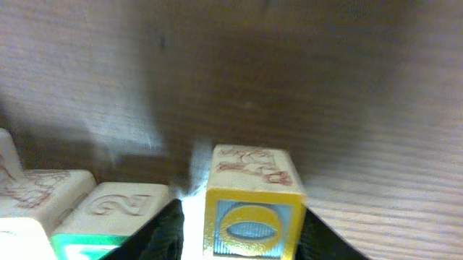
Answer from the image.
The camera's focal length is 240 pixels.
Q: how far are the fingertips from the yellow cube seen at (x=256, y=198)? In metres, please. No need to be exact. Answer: 0.03 metres.
